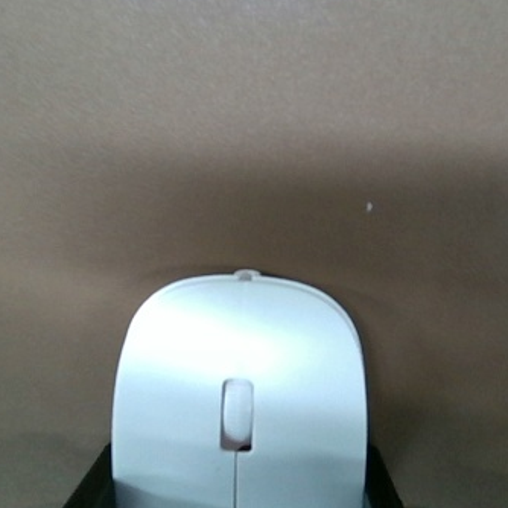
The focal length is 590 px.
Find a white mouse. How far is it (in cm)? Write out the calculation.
Position in the image: (241, 412)
Edge pixels: (111, 440), (365, 440)
Size in pixels = 365 - 111 = 254 px
Physical size: about 5.9 cm
Depth = focal length * physical size / size in pixels = 590 * 5.9 / 254 = 13.7 cm
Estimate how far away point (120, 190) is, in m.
0.137
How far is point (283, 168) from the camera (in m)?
0.132
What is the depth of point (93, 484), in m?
0.135
